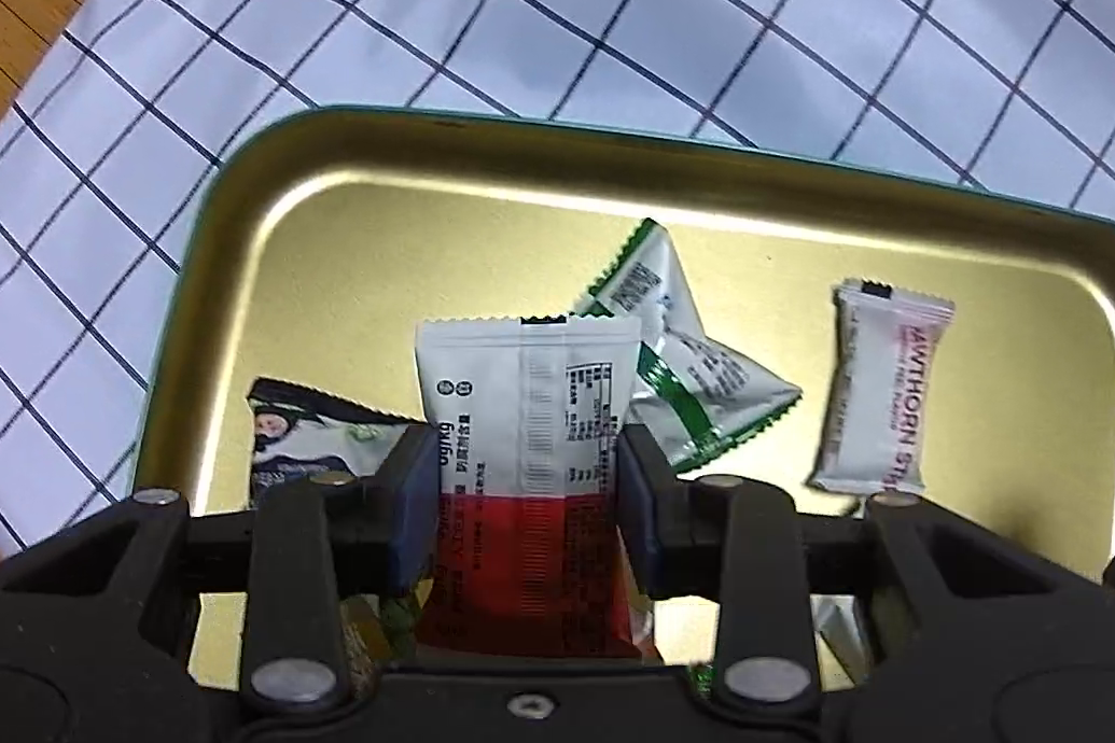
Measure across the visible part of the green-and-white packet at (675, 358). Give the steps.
True size ≈ 5.9 cm
Endpoints: (605, 274), (744, 440)
Apparent size = sqrt((744 - 605)^2 + (440 - 274)^2) = 217 px
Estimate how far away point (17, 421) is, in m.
0.222
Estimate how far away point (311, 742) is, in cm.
5.2
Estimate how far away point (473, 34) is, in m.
0.257
